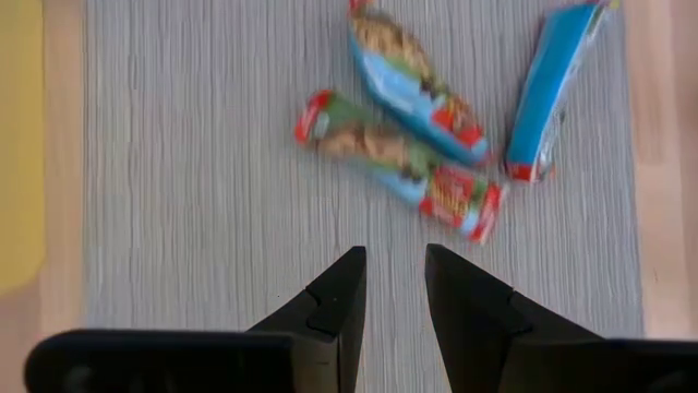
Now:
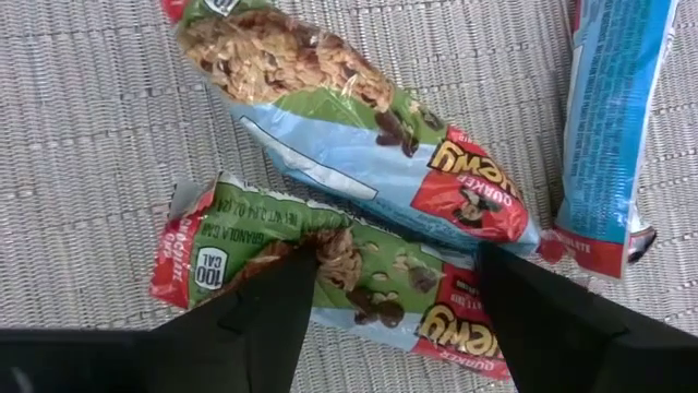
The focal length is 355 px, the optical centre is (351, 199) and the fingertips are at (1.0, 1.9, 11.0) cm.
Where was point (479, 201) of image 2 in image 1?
[461, 128]
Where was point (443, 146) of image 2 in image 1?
[447, 101]
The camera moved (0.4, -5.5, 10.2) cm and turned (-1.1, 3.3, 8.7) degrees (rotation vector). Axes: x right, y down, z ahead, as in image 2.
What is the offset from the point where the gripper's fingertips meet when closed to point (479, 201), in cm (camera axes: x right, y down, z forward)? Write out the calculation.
Match in image 1: (461, 128)
Lens distortion: small
Corrected for the turn = (461, 128) rotated by (1.1, -3.3, -8.7) degrees = (427, 108)
Parallax in y = 108 - 201 = -93 px
Pixels from centre = 108 - 199 = -91 px
Depth = (focal length * move down - pixels from centre * move ahead) / parallax = (355 * (-5.5) - (-91) * 10.2) / (-93) = (-1952.5 - (-928.2)) / (-93) = -1024.3 / (-93) = 11.0 cm
Right of the camera = (x - centre x) * depth / focal length = (479 - 351) * 11.0 / 355 = 4.0 cm
Down from the camera = (y - centre y) * depth / focal length = (201 - 199) * 11.0 / 355 = 0.1 cm
From the fingertips = (right, down, depth) - fingertips = (4.0, 0.1, 11.0) - (1.0, 1.9, 11.0) = (3.0, -1.8, 0.0) cm
Between the fingers? maybe
